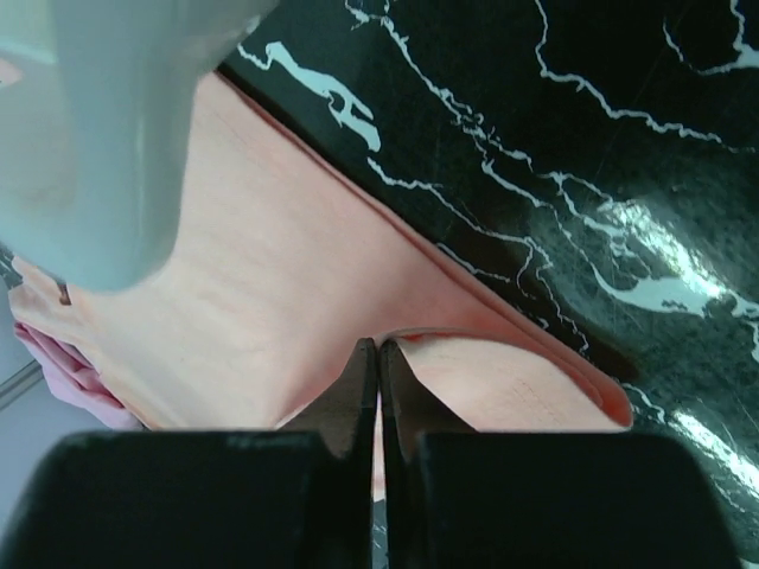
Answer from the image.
> Determine the axial distance between the fingertips and the hem at (510, 378). Measure in cm.
1.6 centimetres
> For the next grasp on the hem at (510, 378), shift left or shift right?
Right
